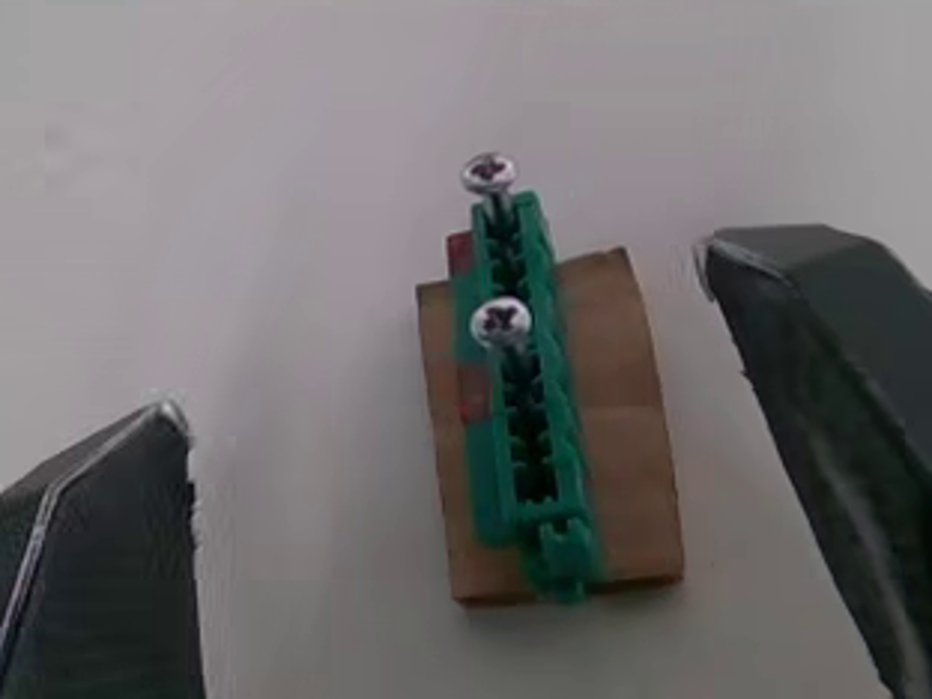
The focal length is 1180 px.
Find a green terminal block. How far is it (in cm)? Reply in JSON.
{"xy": [527, 458], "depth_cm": 10.9}
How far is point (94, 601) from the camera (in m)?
0.078
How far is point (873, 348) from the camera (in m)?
0.071
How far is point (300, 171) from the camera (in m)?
0.160
